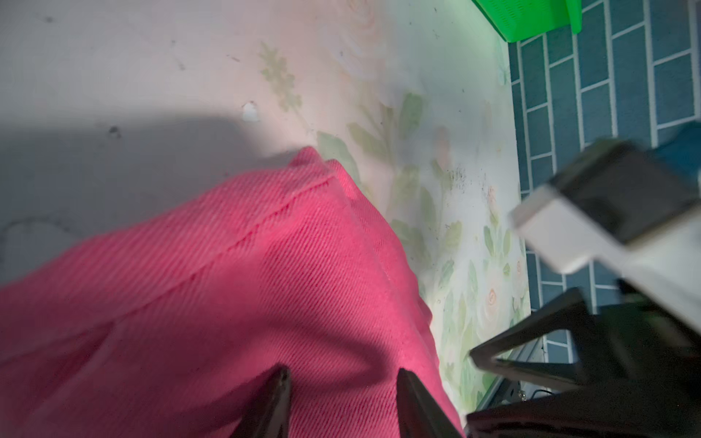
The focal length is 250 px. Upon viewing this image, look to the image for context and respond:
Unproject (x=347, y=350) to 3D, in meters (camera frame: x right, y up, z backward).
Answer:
(0.002, -0.046, -0.103)

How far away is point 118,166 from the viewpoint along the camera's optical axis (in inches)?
3.66

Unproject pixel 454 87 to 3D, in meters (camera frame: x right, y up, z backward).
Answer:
(0.135, 0.166, -0.296)

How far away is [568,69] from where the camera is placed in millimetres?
461

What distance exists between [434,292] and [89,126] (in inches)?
10.19

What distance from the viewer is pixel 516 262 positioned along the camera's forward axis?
44.9 cm

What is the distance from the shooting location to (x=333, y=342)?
0.333 feet

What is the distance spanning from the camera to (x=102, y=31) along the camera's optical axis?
0.091 meters

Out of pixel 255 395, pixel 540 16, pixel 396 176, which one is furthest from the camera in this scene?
pixel 540 16

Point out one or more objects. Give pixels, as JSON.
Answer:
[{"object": "long pants", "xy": [227, 284]}]

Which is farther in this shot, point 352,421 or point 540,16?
point 540,16

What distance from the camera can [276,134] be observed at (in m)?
0.137

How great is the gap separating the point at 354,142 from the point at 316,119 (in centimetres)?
3.4

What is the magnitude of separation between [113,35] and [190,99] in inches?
1.15

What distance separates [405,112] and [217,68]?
0.526 feet

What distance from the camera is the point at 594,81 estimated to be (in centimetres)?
44.0

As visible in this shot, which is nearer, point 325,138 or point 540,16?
point 325,138

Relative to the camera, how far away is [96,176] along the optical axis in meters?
0.089
